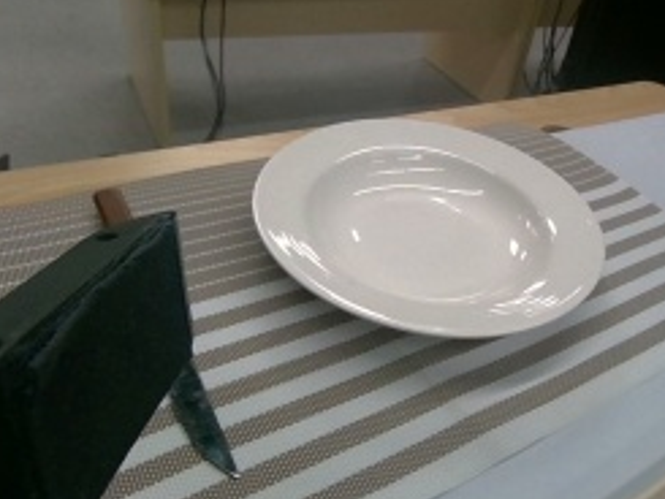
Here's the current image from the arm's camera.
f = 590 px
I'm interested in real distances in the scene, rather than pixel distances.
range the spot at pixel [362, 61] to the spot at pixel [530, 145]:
200.9 centimetres.
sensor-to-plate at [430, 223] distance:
38.6 centimetres.
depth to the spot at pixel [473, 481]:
25.8 centimetres.
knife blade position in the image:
[204, 418]
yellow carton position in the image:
Not in this picture.
